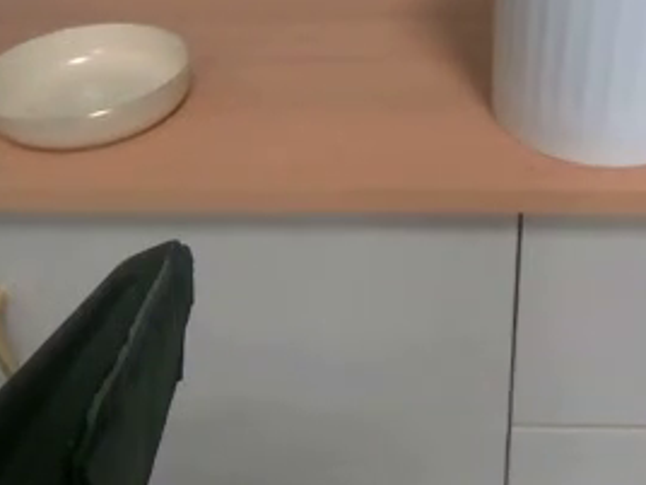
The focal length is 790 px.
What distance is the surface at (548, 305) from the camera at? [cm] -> Around 43.7 cm.
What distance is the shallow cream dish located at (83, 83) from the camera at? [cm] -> Around 49.9 cm.
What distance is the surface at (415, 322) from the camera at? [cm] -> Around 46.2 cm.
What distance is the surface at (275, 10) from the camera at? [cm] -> Around 55.3 cm.
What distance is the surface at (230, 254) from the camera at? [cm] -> Around 44.9 cm.
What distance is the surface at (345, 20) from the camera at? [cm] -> Around 52.9 cm.
